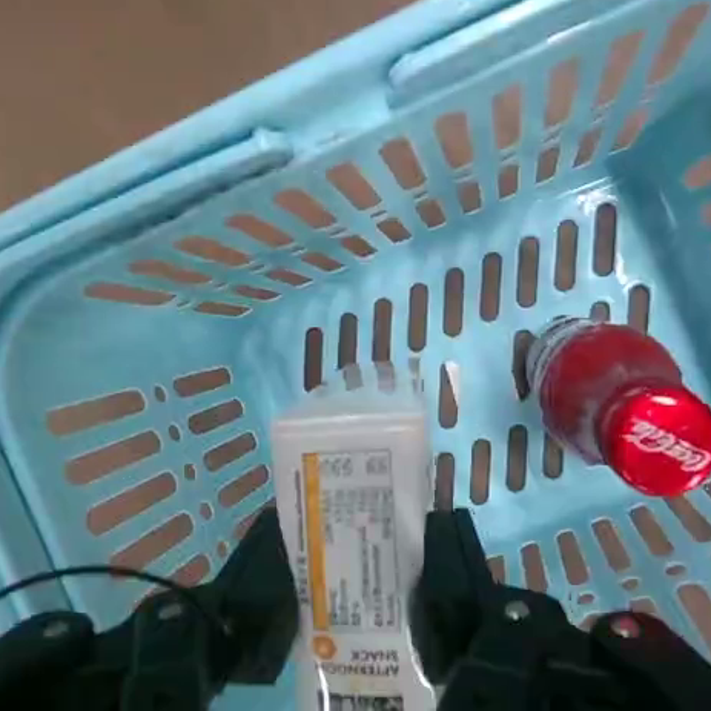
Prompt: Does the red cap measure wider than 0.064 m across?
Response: No

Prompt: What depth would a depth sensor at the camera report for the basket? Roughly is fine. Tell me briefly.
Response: Around 0.28 m.

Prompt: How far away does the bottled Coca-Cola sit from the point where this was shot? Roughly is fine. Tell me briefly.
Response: The depth is 0.15 m.

